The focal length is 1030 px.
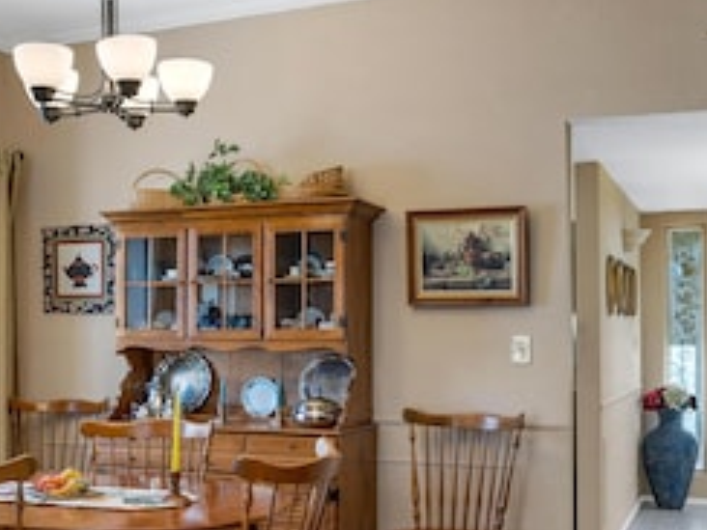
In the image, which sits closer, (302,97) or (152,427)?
(152,427)

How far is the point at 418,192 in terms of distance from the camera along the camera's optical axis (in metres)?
4.80

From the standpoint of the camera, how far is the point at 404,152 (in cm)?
484

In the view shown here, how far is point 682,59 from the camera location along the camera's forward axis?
4.42 metres

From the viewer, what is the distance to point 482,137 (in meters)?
4.71

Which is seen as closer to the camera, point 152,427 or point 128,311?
point 152,427

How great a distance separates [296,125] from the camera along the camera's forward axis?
5025 millimetres

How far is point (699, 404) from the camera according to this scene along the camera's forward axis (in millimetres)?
7751

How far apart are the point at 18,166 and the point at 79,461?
1660mm

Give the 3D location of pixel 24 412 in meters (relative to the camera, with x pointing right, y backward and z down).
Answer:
(-1.76, -5.34, 0.79)

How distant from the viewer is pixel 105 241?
17.7ft

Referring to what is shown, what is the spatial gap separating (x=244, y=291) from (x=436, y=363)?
3.09ft

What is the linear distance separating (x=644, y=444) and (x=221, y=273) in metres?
4.12

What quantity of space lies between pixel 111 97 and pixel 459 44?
73.1 inches

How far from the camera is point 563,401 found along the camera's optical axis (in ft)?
14.8

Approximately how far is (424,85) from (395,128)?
9.2 inches

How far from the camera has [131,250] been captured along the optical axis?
4.91m

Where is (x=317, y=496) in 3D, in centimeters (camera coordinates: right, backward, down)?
(-11, -287, 66)

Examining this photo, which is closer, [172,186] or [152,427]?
[152,427]

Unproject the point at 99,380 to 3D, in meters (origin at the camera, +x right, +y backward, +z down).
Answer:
(-1.35, -5.33, 0.62)

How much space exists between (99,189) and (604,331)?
286 cm
